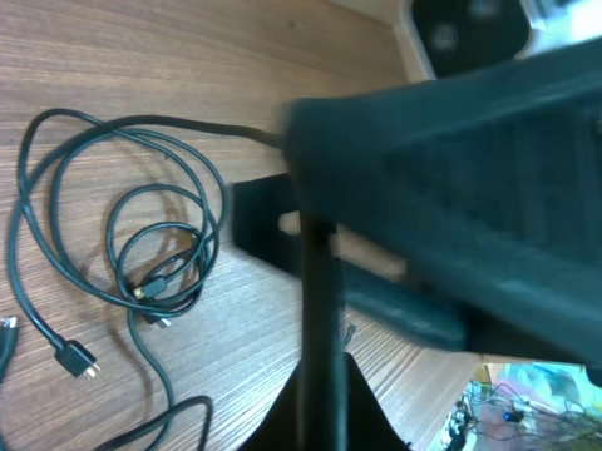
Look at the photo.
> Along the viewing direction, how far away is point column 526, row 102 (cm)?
Roughly 6.9 cm from the viewpoint.
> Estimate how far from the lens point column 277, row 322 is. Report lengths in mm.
Maybe 492 mm.
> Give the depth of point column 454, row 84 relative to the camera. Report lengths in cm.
Somewhere near 7.0 cm.
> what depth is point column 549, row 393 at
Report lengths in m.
It's roughly 2.246 m from the lens.
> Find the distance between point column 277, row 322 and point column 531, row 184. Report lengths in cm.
Straight line: 44.4 cm.
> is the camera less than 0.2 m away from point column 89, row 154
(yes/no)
no
